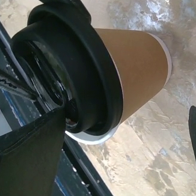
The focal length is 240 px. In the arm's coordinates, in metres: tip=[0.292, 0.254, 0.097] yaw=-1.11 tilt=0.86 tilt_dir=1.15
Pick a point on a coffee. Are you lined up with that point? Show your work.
Coffee: at (136, 68)
Where the gripper would land if lowered vertically: (126, 112)
Error right in the image ≈ -0.003 m
Error up in the image ≈ 0.026 m
Image right, in the arm's axes = (cos(yaw), sin(yaw)) = (cos(-1.11), sin(-1.11)) = (0.445, -0.896)
Image up, in the arm's axes = (-sin(yaw), cos(yaw)) = (0.896, 0.445)
Move = error right × image right + error up × image up = -0.003 × (0.445, -0.896) + 0.026 × (0.896, 0.445) = (0.022, 0.014) m
Goal = tip + move = (0.292, 0.254) + (0.022, 0.014) = (0.314, 0.268) m
Length of the move = √(0.022² + 0.014²) = 0.026 m
Lined up (within 0.02 m)? 0.026 ≥ 0.02, so no
